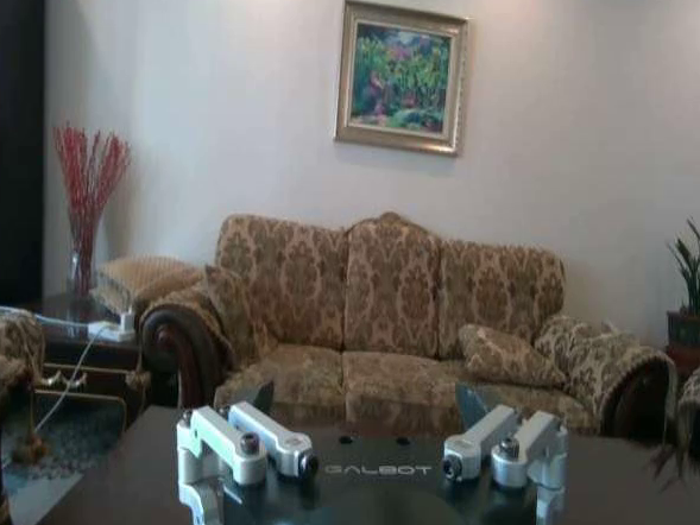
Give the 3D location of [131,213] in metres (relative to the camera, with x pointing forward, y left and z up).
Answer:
(2.373, 1.358, 0.230)

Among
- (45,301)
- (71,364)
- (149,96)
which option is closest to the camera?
(71,364)

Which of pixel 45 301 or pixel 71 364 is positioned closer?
pixel 71 364

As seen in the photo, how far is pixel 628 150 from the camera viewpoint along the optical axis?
2.521 metres

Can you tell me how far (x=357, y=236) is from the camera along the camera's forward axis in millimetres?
2224

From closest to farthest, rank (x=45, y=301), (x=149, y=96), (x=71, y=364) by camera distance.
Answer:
(x=71, y=364) < (x=45, y=301) < (x=149, y=96)

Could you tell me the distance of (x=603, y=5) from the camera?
2461mm

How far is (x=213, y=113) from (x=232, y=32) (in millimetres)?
387

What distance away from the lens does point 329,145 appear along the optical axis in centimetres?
243.2

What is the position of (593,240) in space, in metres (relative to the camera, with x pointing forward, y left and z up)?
(2.534, -1.591, 0.108)

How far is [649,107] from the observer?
8.239 feet

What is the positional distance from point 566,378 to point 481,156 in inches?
44.86

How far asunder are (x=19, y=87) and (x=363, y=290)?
6.813ft

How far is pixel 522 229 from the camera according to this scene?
251.4cm

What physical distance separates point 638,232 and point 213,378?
2.691 m

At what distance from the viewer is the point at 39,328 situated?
3.854ft

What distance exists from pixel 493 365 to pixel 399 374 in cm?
44.4

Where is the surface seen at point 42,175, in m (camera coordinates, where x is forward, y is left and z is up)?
(2.313, 1.874, 0.398)

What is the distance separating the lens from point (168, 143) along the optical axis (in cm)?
237.0

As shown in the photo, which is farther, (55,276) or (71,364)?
(55,276)

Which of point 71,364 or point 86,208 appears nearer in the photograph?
point 71,364

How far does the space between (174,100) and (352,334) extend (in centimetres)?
153.2

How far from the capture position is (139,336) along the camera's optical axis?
5.419ft
